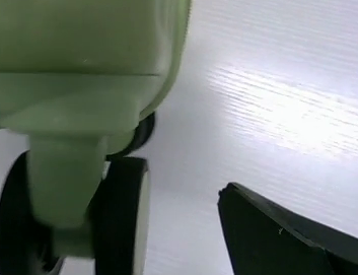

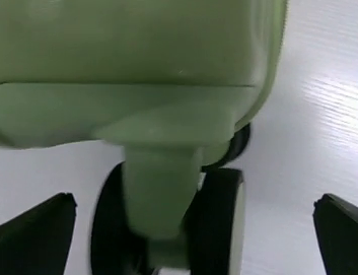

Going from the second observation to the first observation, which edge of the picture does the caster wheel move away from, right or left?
Right

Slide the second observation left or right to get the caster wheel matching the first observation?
Left

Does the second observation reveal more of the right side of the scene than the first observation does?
No

